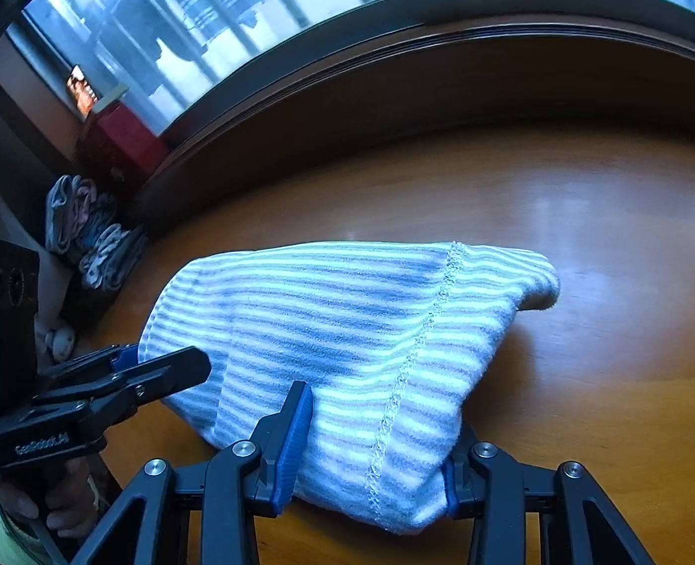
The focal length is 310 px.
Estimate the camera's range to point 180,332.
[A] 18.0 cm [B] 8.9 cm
A
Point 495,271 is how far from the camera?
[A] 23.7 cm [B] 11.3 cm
B
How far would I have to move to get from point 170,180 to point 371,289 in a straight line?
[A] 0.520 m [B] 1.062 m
A
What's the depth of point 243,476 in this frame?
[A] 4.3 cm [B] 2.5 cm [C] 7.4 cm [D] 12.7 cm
C
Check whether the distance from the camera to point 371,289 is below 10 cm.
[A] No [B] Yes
A
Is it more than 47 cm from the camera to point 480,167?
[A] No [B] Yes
A
